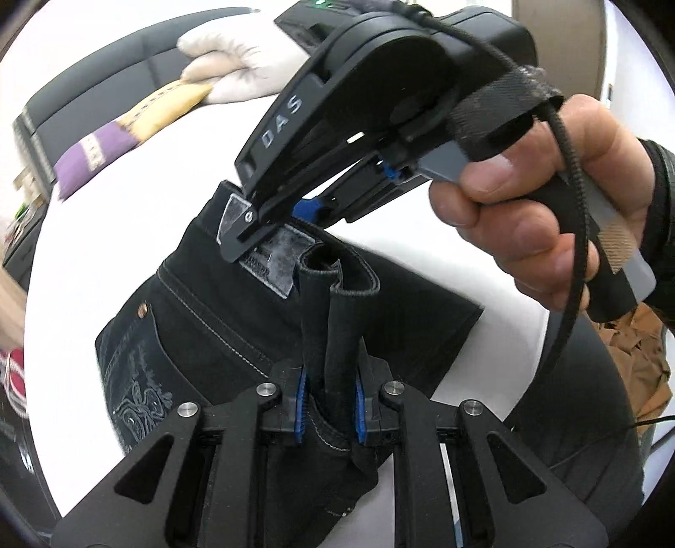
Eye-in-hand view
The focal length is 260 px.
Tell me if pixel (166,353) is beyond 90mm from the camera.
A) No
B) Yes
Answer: B
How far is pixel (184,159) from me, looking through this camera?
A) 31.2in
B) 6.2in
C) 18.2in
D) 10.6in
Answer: C
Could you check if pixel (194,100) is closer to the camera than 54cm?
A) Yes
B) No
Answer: B
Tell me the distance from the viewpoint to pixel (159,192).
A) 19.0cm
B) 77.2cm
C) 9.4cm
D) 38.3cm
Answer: D
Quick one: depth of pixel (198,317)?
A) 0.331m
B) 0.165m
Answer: B
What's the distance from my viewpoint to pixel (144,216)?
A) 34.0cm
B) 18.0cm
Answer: A
